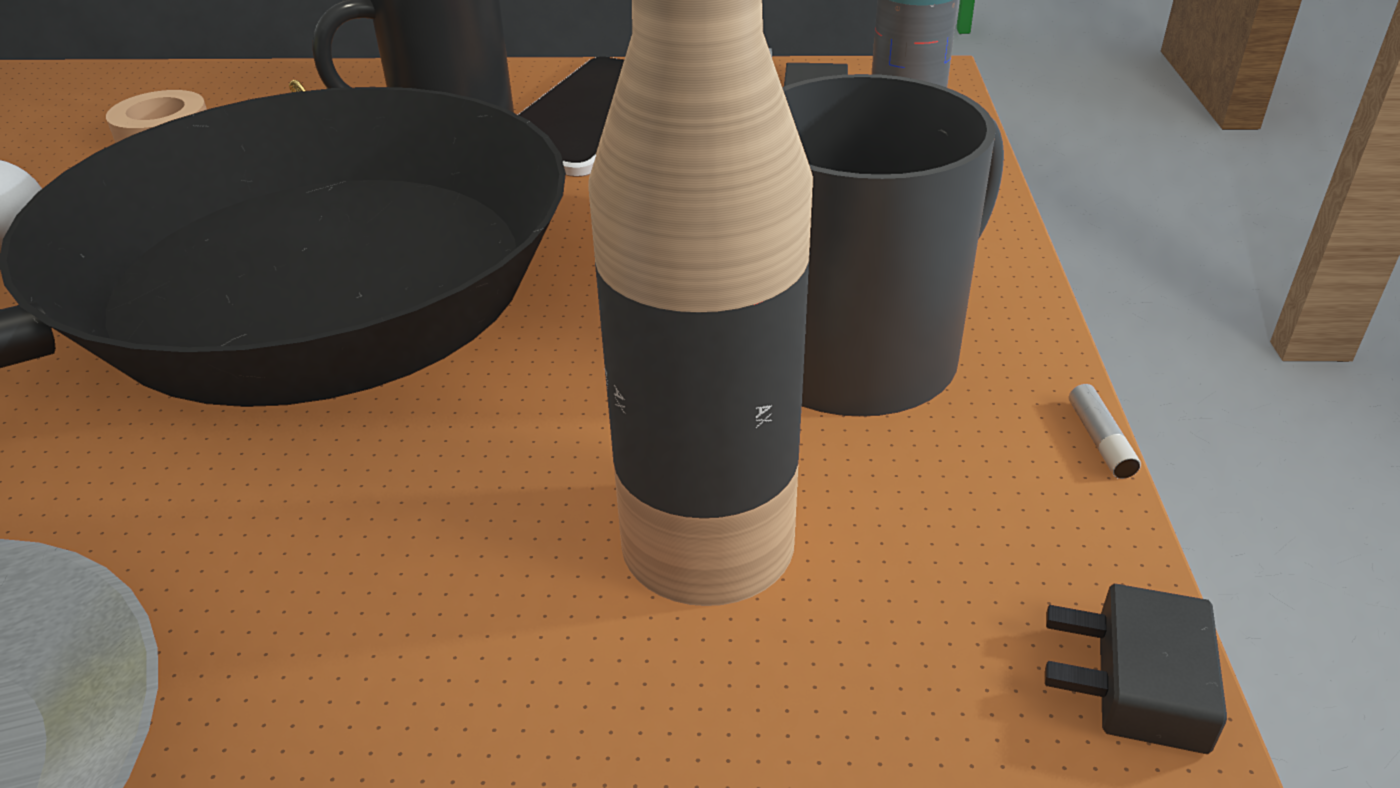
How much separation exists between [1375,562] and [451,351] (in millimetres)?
1322

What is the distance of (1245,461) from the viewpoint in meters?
1.506

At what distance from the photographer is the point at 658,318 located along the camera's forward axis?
28.6 cm

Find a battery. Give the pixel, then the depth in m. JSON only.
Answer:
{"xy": [1104, 432], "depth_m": 0.403}

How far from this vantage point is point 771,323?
29.2 cm

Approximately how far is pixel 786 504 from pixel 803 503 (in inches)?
1.84

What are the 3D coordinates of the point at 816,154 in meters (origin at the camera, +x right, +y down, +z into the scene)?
(0.048, -0.099, 0.449)

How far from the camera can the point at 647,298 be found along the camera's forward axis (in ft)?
0.931

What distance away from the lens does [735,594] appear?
35.2cm

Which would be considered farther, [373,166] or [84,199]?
[373,166]

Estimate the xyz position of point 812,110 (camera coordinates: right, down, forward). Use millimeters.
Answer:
(45, -114, 436)

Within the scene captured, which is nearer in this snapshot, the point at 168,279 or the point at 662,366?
the point at 662,366

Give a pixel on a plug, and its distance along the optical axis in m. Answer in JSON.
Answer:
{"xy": [1149, 667], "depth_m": 0.309}

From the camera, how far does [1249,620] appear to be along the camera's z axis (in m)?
1.288

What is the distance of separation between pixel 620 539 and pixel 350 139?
0.319m

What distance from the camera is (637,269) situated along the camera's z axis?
28.0cm

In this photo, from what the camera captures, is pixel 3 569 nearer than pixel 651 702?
No

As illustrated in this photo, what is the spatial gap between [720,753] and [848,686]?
0.147 feet

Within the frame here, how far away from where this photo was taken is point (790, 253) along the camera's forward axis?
28.4 centimetres
